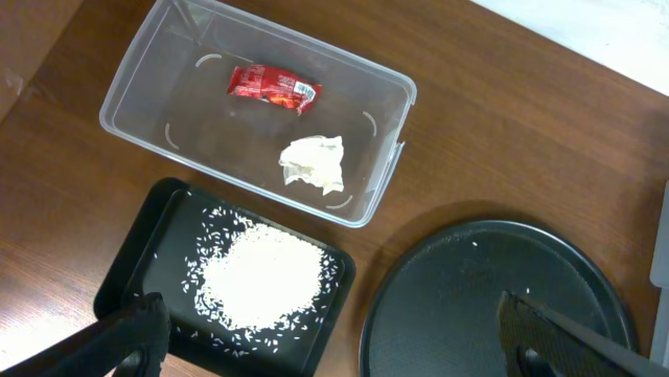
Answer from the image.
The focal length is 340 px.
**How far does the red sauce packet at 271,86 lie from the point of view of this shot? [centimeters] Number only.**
44.7

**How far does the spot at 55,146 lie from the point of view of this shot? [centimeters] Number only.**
45.0

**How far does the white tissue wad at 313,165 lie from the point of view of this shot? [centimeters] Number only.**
43.7

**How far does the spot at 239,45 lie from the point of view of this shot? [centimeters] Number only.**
45.3

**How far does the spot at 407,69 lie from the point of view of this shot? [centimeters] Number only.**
50.1

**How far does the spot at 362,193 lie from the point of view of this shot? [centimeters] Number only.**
46.5

